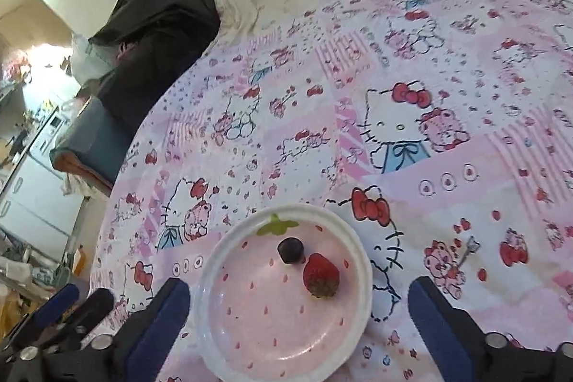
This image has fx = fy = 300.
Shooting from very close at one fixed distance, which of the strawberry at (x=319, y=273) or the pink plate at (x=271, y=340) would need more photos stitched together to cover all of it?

the pink plate

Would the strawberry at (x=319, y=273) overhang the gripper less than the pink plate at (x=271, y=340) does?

yes

